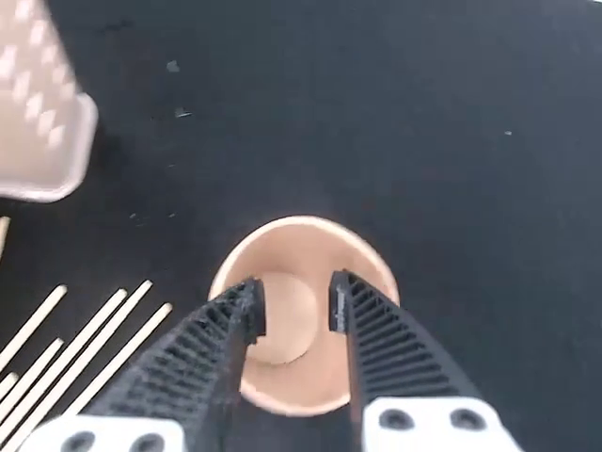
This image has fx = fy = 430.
Seen from the camera, the spot at pixel 21,339 lies at a depth of 0.230 meters.
Of the spot at pixel 585,377 and the spot at pixel 50,282, the one with the larger depth is the spot at pixel 585,377.
Taking depth into account, the spot at pixel 216,235 and the spot at pixel 360,115 are 0.134 meters apart.
